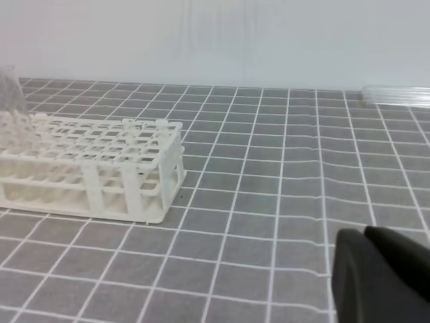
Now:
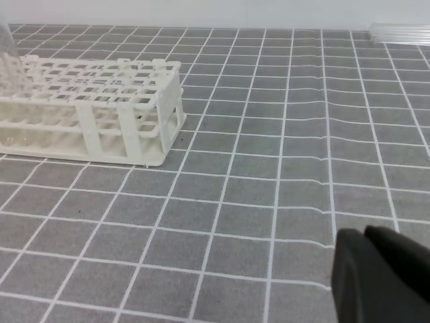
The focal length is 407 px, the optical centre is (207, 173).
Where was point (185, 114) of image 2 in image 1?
[185, 171]
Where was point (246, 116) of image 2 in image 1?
[244, 173]
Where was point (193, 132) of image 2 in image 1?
[193, 189]
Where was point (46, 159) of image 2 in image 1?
[48, 214]
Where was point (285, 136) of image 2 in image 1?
[281, 195]
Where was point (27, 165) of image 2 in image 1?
[30, 221]
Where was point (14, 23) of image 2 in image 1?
[23, 77]
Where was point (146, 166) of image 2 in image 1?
[146, 223]
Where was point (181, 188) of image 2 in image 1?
[180, 246]
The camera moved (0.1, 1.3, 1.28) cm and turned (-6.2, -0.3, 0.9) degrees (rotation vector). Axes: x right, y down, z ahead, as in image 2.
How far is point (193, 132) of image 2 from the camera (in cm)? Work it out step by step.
In image 1: (193, 189)
Lens distortion: small
With the camera's turn undone = (193, 189) rotated by (6.2, 0.3, -0.9) degrees = (195, 145)
Shift in y = 145 - 132 = 13 px
Pixels from centre = 145 - 173 = -28 px
Depth = (focal length * move down - pixels from centre * move ahead) / shift = (407 * 1.3 - (-28) * 1.28) / 13 = (529.1 - (-35.84)) / 13 = 564.94 / 13 = 43.5 cm
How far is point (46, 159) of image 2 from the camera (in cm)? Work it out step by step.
In image 1: (48, 214)
Lens distortion: small
With the camera's turn undone = (48, 214) rotated by (6.2, 0.3, -0.9) degrees = (52, 172)
Shift in y = 172 - 159 = 13 px
Pixels from centre = 172 - 173 = -1 px
Depth = (focal length * move down - pixels from centre * move ahead) / shift = (407 * 1.3 - (-1) * 1.28) / 13 = (529.1 - (-1.28)) / 13 = 530.38 / 13 = 40.8 cm
